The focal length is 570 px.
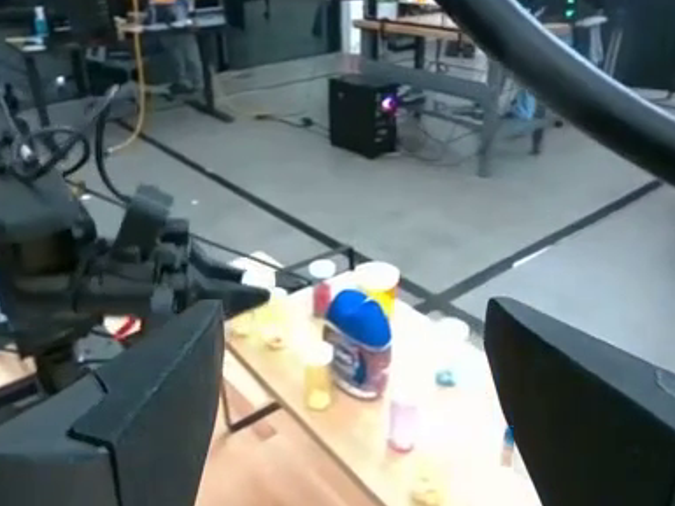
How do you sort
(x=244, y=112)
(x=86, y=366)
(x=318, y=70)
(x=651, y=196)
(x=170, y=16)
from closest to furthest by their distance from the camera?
1. (x=86, y=366)
2. (x=651, y=196)
3. (x=170, y=16)
4. (x=244, y=112)
5. (x=318, y=70)

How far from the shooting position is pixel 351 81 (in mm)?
3762

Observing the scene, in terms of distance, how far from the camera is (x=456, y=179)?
3.545 meters

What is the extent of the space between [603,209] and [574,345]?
3.379m

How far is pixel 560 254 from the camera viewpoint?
8.944 feet

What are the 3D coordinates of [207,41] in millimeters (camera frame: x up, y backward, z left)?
(1767, -4662, 1082)

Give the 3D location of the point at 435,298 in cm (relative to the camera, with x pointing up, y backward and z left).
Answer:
(-19.0, -243.8, -41.0)

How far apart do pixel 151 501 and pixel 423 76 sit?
385.1 centimetres

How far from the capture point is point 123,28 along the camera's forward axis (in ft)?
13.231

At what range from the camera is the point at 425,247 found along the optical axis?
111.18 inches

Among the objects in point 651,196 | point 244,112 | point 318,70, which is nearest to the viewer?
point 651,196

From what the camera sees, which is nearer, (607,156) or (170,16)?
(607,156)

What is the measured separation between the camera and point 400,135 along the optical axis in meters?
4.139

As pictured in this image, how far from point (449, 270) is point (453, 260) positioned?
111 millimetres

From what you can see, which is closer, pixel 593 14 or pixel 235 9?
pixel 593 14

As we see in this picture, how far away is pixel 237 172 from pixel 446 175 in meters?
1.340

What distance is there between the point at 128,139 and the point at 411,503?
4333mm

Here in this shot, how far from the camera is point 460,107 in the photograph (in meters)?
4.102

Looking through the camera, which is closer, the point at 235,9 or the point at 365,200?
the point at 365,200

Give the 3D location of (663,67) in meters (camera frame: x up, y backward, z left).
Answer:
(1.443, -4.459, -2.525)

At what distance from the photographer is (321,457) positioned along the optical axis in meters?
0.655

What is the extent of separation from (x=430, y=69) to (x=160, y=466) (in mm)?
4296

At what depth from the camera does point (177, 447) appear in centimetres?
7.8
